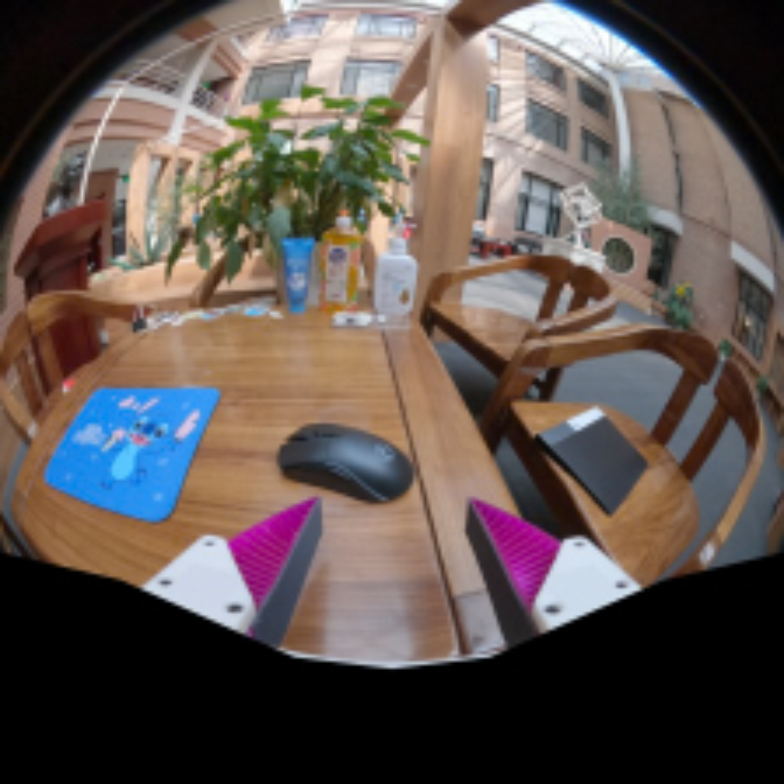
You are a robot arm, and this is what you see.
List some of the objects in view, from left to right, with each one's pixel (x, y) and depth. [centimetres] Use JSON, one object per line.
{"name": "blue tube", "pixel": [299, 253], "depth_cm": 55.6}
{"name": "yellow liquid bottle", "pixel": [341, 246], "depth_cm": 54.5}
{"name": "black computer mouse", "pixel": [344, 460], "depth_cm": 24.6}
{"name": "white pump bottle", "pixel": [397, 271], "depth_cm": 58.7}
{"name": "wooden chair", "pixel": [491, 337], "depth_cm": 104.9}
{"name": "white cube sculpture", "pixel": [579, 204], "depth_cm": 427.7}
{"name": "black notebook", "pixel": [589, 446], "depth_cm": 56.4}

